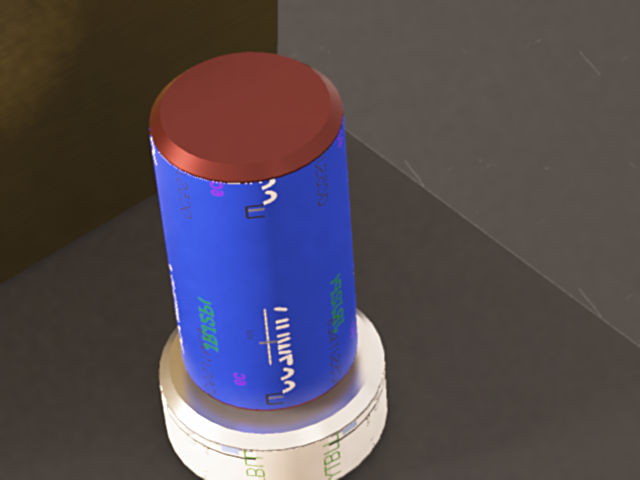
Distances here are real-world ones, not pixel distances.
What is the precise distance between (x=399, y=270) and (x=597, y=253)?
1333mm

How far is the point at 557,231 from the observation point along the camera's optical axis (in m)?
2.249

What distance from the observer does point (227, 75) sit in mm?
764

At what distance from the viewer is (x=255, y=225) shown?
74.5 cm

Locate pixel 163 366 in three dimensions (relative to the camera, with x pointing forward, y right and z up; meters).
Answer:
(0.838, -0.059, -0.048)

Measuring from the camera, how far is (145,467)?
845mm

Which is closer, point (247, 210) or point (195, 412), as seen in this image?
point (247, 210)

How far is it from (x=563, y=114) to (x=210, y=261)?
1.649 meters

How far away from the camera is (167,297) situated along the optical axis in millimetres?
910

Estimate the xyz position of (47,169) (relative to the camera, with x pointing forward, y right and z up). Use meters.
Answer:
(0.891, -0.109, 0.028)

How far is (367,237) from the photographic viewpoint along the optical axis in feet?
3.045

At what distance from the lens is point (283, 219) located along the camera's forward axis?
0.746 metres

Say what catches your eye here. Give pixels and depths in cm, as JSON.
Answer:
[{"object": "can", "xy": [257, 228], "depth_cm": 74.6}]

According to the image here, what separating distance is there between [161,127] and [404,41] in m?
1.749

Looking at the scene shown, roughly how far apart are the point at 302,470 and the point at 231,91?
0.492 feet

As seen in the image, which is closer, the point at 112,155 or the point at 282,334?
the point at 282,334

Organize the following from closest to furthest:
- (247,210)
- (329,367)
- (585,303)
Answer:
1. (247,210)
2. (329,367)
3. (585,303)

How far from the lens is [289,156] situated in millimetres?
733
